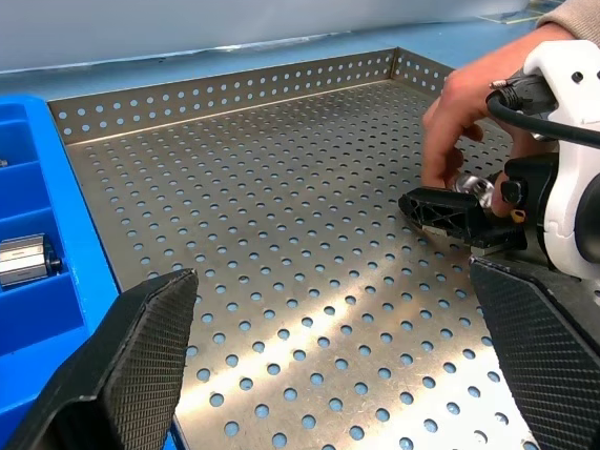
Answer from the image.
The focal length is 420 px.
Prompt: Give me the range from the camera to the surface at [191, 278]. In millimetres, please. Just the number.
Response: 99

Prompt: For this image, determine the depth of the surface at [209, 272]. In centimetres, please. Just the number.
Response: 28.5

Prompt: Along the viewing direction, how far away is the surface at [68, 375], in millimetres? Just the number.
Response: 63

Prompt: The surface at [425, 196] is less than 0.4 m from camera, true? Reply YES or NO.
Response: YES

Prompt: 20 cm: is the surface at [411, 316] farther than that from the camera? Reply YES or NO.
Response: YES

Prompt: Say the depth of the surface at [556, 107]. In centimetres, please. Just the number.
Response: 21.8

